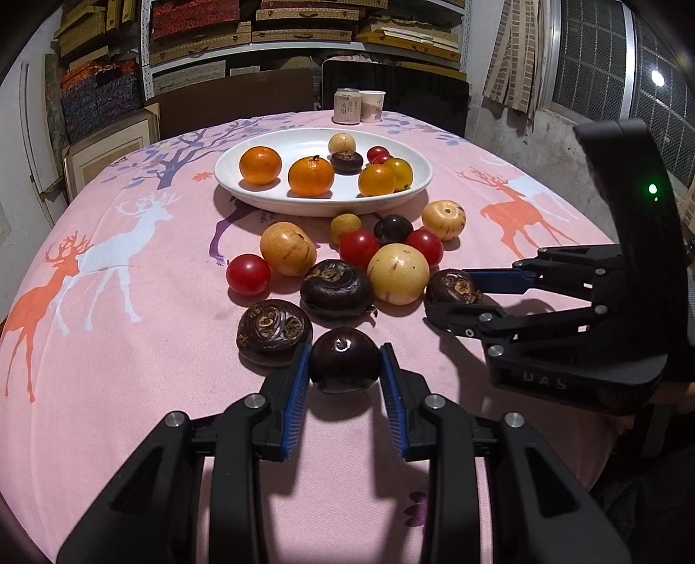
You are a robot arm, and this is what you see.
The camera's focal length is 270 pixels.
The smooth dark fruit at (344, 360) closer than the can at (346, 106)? Yes
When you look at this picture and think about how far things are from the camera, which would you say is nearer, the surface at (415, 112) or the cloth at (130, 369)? cloth at (130, 369)
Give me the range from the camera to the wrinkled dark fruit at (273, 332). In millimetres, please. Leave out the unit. 133
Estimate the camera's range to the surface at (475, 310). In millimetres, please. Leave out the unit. 136
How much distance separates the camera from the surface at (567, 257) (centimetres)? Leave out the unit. 13.1
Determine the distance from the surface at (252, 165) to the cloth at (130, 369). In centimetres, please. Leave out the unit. 22.5
